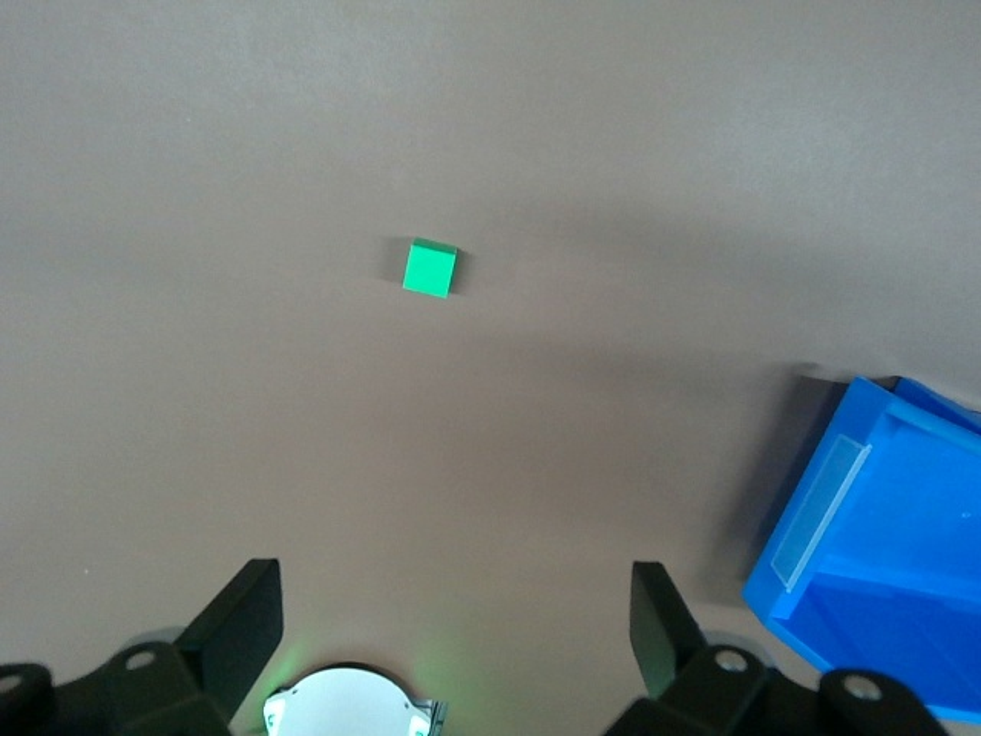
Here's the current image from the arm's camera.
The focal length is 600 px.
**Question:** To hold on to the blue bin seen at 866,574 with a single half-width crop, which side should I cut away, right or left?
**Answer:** left

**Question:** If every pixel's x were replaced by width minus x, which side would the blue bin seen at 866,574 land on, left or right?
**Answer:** left

